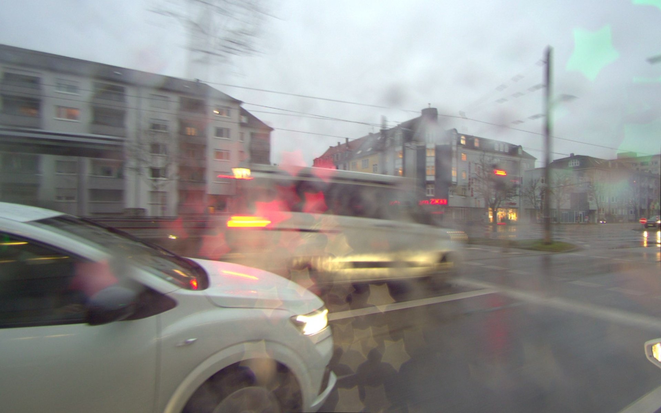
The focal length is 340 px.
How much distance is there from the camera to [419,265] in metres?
6.21

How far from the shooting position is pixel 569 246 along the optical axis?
1412 centimetres

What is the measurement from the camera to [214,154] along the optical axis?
42.0 m

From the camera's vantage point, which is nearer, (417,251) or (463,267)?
(417,251)

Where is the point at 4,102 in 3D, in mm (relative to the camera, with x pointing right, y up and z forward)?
(-31825, 9895, 32882)

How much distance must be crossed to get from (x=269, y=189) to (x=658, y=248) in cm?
4657

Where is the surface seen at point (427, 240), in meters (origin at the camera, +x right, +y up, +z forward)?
(1.74, -0.55, 6.29)

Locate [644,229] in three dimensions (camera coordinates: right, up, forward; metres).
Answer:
(33.28, -2.06, 36.24)

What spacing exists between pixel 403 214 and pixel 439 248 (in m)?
1.12

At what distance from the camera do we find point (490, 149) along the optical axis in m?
68.0

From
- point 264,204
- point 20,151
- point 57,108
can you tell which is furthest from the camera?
point 57,108

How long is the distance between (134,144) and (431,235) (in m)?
39.7

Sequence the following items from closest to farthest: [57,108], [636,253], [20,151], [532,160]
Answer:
[20,151] → [57,108] → [636,253] → [532,160]

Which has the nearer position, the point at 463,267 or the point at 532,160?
the point at 463,267

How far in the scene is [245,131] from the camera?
166 feet

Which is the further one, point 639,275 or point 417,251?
point 639,275

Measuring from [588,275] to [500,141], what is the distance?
70768mm

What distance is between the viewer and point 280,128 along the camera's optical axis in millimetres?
4824

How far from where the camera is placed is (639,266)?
3623 centimetres

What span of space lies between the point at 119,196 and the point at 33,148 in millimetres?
35493

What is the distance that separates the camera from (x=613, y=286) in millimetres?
6769

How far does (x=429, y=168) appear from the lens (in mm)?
58839

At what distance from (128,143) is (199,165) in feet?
24.9
